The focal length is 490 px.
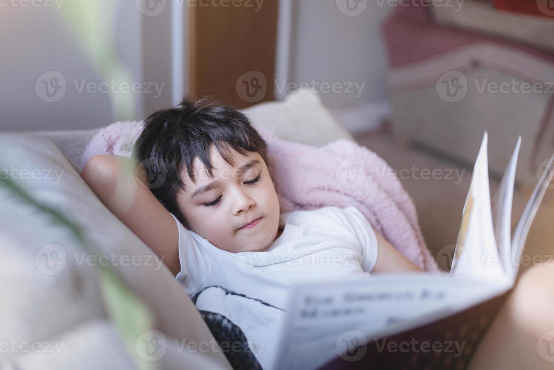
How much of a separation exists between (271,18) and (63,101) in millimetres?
1001

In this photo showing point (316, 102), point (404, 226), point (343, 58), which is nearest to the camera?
point (404, 226)

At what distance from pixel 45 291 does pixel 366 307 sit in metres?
0.27

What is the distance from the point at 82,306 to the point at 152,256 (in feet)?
0.44

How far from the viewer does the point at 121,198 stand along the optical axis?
70cm

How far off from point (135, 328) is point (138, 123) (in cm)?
55

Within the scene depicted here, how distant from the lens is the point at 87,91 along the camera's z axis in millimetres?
1546

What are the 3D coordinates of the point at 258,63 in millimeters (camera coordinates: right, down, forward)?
(-83, -542, 2178)

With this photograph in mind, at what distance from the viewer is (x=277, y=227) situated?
0.86m

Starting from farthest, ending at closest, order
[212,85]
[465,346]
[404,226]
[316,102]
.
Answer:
[212,85] > [316,102] > [404,226] > [465,346]

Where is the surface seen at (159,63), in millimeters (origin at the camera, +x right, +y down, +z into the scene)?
(-438, -453, 1813)

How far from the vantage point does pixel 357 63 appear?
2629 mm

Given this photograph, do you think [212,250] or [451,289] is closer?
[451,289]

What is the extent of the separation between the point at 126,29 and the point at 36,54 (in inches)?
13.3

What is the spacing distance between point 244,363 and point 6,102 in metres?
1.08

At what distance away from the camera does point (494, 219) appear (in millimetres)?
646

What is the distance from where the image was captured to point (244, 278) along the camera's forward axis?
31.4 inches

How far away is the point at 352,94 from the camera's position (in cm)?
269

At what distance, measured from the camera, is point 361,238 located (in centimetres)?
91

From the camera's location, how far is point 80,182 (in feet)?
2.05

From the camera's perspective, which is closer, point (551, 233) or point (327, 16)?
point (551, 233)

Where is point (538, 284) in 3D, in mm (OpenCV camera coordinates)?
(334, 127, 619)

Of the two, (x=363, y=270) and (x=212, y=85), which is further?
(x=212, y=85)
